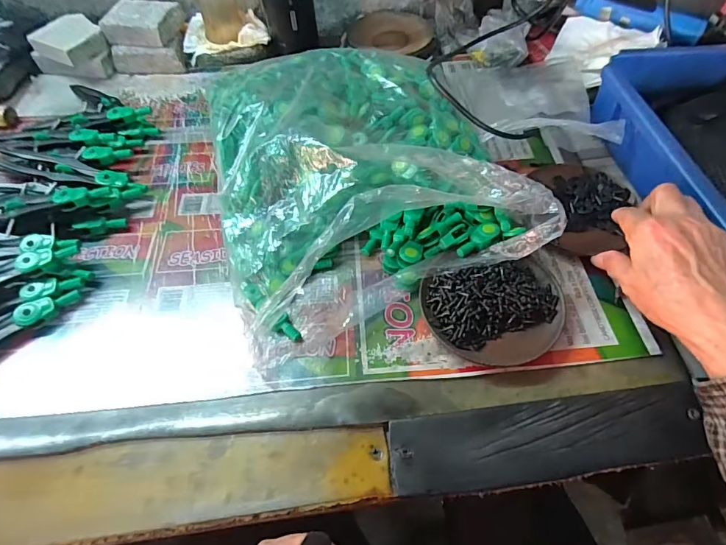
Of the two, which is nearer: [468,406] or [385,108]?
[468,406]

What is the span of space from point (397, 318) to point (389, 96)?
22.7 centimetres

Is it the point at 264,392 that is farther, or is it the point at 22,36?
the point at 22,36

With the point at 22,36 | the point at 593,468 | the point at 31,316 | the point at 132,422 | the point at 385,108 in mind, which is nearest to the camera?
the point at 593,468

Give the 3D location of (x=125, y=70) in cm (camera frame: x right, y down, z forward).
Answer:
(-31.3, -26.9, 58.0)

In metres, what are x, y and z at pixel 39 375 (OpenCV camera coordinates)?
(-0.248, 0.080, 0.341)

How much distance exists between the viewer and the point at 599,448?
272mm

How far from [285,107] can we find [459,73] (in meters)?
0.291

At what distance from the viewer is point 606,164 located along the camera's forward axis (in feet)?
1.470

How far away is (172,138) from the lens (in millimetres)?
502

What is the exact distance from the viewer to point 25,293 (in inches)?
14.14

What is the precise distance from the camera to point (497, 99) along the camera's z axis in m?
0.486

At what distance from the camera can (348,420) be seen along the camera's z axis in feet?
0.974

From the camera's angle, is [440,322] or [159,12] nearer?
[440,322]

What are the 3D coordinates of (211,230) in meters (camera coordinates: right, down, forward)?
(-0.144, -0.041, 0.414)

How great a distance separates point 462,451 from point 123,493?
0.222 meters

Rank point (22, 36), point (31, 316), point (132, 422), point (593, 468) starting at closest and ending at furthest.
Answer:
point (593, 468) → point (132, 422) → point (31, 316) → point (22, 36)

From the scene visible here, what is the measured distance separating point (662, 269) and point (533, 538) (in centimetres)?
32.5

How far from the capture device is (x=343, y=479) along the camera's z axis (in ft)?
0.916

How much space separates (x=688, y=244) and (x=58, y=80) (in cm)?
74.4

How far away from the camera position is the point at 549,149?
0.464 meters

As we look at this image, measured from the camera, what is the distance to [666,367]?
1.003ft

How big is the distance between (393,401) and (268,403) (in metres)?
0.090
